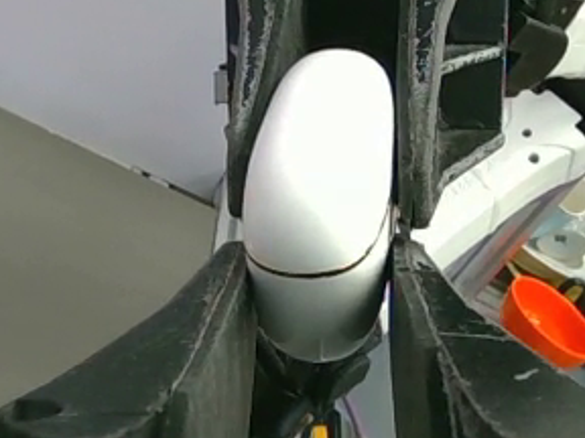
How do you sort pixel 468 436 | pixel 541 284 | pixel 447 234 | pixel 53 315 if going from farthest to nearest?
pixel 541 284 → pixel 53 315 → pixel 447 234 → pixel 468 436

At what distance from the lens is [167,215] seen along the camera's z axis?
0.732 m

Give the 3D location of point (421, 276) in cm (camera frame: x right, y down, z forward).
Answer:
(2.0, 0.9, 12.4)

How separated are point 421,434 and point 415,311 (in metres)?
0.024

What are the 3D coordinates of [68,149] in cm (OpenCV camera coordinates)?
(-20.4, -6.5, 72.7)

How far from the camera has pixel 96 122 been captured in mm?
798

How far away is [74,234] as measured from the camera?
64.5cm

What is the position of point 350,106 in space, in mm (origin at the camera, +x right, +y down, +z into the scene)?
(9, -18, 127)

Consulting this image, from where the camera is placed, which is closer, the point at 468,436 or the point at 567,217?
the point at 468,436

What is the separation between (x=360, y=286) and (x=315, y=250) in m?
0.011

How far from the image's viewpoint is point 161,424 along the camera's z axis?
0.232ft

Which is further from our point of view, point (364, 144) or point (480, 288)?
point (480, 288)

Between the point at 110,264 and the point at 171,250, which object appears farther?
the point at 171,250

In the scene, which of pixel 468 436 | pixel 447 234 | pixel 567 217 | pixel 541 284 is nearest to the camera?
pixel 468 436

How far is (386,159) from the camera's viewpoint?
12.7cm

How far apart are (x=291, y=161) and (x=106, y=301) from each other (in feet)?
1.690

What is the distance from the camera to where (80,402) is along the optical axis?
0.256 ft

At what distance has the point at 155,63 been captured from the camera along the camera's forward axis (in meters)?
0.761

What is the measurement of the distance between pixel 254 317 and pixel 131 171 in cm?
64.3

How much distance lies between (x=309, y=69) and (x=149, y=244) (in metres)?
0.569

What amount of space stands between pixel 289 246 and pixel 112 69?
27.05 inches

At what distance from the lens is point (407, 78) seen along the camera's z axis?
14.2 centimetres

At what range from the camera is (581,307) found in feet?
2.992
